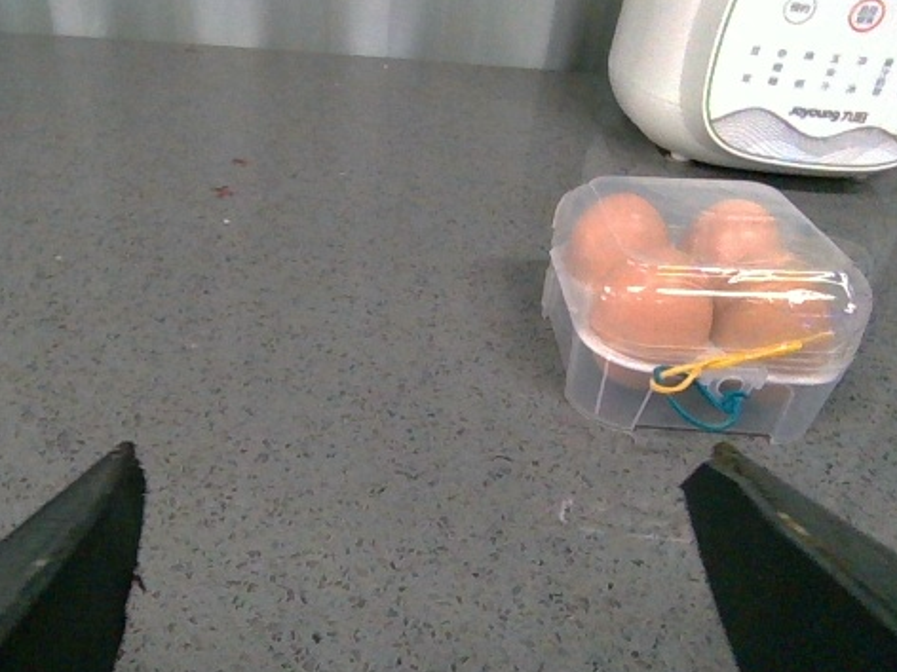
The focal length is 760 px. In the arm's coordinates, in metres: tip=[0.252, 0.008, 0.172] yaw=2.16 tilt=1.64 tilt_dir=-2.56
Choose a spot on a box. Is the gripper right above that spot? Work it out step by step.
Box: at (709, 306)
Spot straight below the gripper: below the image
Offset right in the image ≈ 0.118 m
Offset up in the image ≈ 0.153 m
Image right, in the arm's axes = (cos(yaw), sin(yaw)) = (cos(2.16), sin(2.16)) = (-0.556, 0.831)
Image up, in the arm's axes = (-sin(yaw), cos(yaw)) = (-0.831, -0.556)
Move = offset right * image right + offset up * image up = 0.118 * (-0.556, 0.831) + 0.153 * (-0.831, -0.556) = (-0.193, 0.013) m
New position = tip + move = (0.252, 0.008) + (-0.193, 0.013) = (0.059, 0.021) m
Distance to move = sqrt((-0.193)^2 + 0.013^2) = 0.193 m
Lined up (within 0.02 m)? 0.193 >= 0.02, so no
